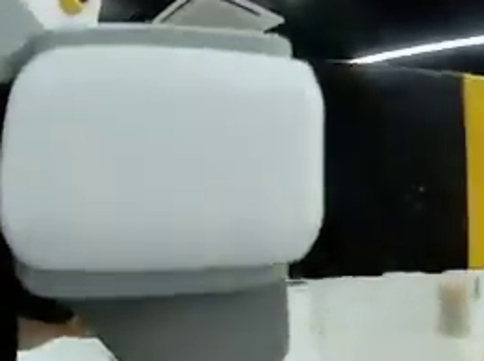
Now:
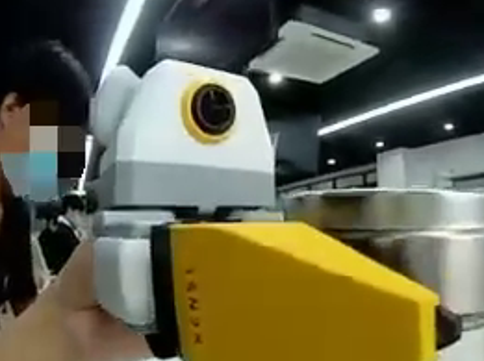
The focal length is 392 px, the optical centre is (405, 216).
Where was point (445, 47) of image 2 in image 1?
[353, 22]
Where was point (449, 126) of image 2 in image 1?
hidden
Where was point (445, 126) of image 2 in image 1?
hidden
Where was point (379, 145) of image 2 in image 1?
hidden
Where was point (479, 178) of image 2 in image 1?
hidden
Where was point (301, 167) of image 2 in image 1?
hidden
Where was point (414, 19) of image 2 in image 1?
out of view
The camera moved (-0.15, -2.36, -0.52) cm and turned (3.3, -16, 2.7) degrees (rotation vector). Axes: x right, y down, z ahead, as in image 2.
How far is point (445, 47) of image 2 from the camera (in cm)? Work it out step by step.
Match in image 1: (353, 22)
Lens distortion: too large to triangulate
Depth by eye ≈ 386.4 cm
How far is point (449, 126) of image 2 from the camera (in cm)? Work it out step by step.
Match in image 1: hidden, so can't triangulate
Depth by eye ≈ 592.9 cm
